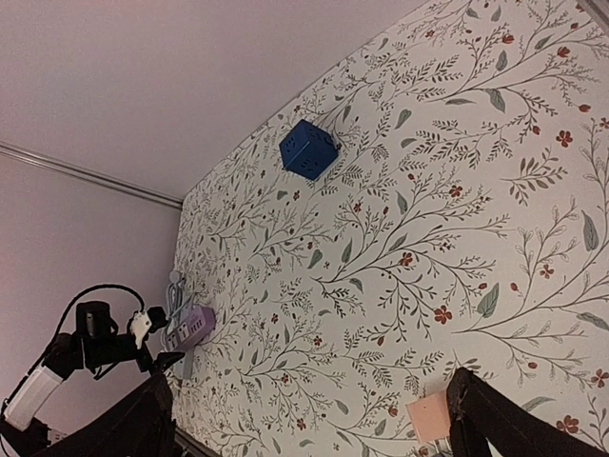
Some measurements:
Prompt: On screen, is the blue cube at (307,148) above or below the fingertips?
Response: above

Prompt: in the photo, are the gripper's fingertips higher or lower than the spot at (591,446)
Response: higher

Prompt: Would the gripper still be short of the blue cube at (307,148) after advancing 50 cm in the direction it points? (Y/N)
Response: N

